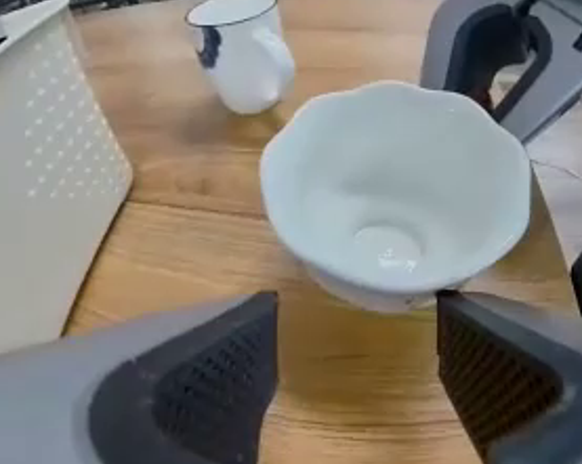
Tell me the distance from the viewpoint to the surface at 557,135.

105.9 cm

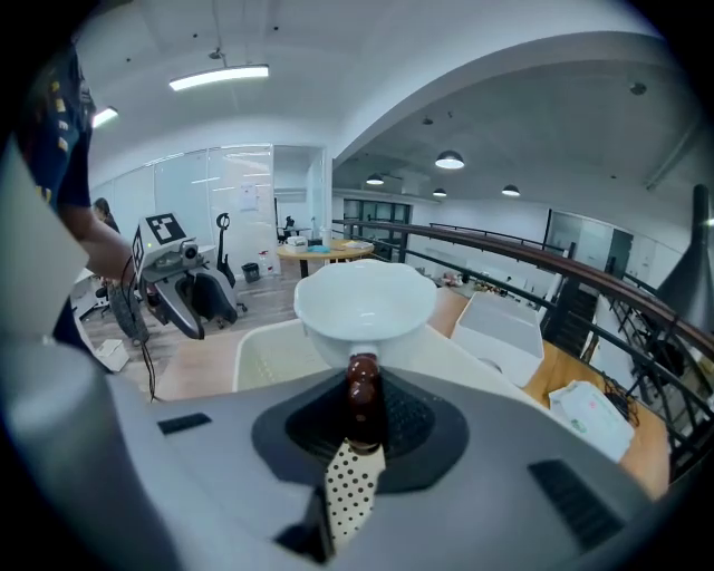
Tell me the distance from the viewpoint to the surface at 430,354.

22.6 cm

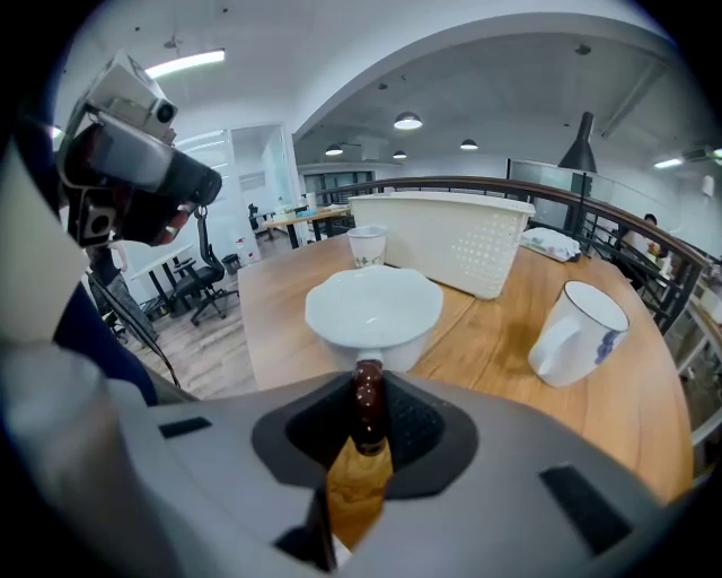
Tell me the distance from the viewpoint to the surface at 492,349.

16.7 cm

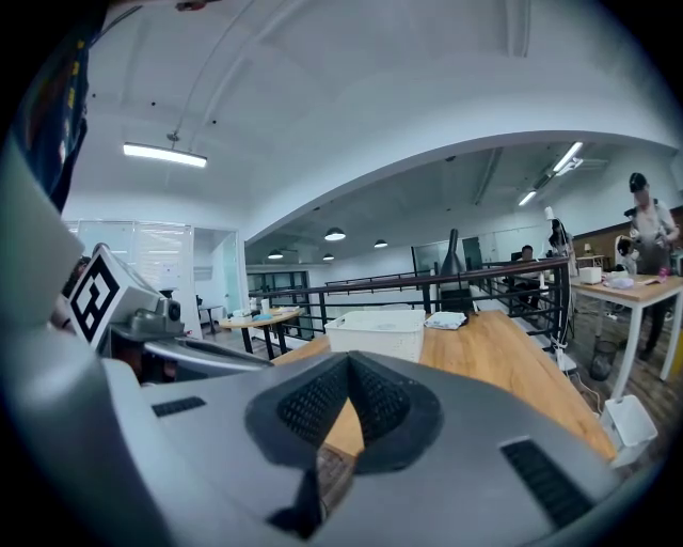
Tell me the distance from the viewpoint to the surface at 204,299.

394.5 cm

